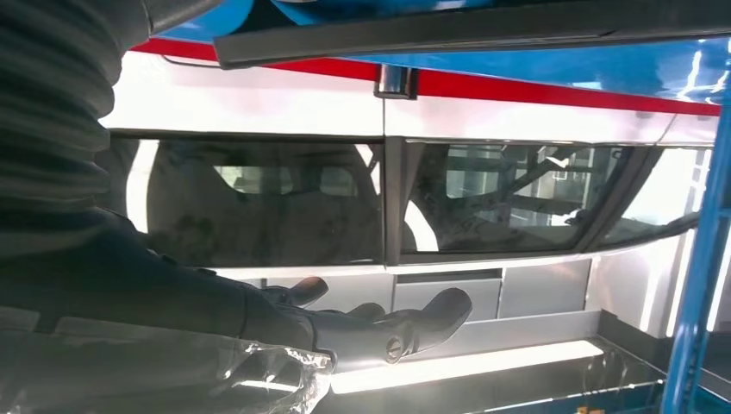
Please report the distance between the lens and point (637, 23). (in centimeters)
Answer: 16.0 centimetres
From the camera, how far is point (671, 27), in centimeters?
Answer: 15.8 centimetres
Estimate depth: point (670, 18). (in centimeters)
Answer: 15.7 centimetres
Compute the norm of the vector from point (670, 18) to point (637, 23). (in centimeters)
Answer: 1.2 centimetres
